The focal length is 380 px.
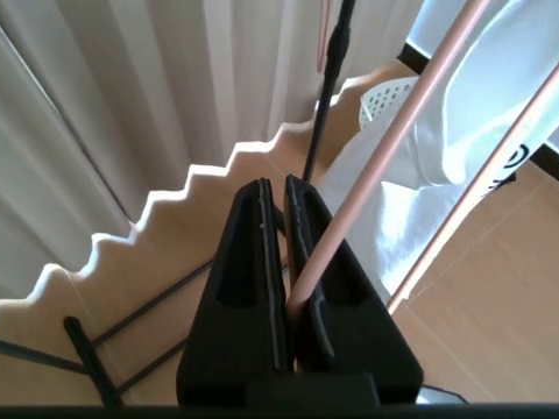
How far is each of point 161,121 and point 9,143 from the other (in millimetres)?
375

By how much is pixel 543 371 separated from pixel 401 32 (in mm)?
1332

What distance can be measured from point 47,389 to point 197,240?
0.642 metres

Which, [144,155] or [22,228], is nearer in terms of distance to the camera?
[22,228]

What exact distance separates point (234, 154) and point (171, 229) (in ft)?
1.293

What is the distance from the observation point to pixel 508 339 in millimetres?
1239

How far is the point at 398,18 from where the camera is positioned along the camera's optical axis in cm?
152.7

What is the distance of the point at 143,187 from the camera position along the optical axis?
4.077 feet

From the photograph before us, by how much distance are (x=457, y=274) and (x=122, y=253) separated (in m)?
1.144

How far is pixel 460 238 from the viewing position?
4.584 feet

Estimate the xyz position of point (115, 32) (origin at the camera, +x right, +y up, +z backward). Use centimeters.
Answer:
(-33.2, 36.0, -74.0)

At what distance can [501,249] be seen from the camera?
54.63 inches

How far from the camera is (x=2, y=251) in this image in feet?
3.176

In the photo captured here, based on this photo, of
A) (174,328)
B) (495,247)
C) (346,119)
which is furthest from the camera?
(346,119)

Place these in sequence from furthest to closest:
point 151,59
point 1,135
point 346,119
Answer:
point 346,119 → point 151,59 → point 1,135

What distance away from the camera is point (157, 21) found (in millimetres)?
842

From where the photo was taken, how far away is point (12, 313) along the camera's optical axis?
3.798 feet

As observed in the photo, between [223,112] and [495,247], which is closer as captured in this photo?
[223,112]

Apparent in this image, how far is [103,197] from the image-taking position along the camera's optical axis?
103.1 cm

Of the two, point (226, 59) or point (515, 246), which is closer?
point (226, 59)

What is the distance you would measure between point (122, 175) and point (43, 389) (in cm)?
68.7

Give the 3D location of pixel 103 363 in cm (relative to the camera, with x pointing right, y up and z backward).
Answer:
(-54.1, -47.3, -111.5)

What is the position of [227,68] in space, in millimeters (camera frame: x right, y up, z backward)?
(-155, 417, -1110)
